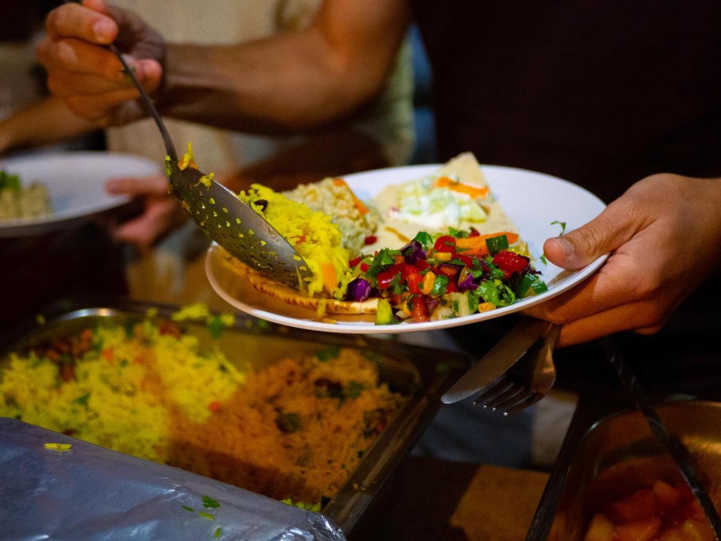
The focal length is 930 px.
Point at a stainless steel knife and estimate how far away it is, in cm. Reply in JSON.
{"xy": [497, 358], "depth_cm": 58.3}
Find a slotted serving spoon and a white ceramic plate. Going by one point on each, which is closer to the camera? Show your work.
Slotted serving spoon: pixel (226, 213), depth ≈ 58.8 cm
White ceramic plate: pixel (514, 199), depth ≈ 72.5 cm
Comparison: 58.8 < 72.5
Closer: slotted serving spoon
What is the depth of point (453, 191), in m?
0.727
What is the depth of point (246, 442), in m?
0.654
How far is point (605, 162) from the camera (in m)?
0.791
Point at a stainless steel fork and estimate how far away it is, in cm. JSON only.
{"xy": [523, 378], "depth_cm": 59.1}
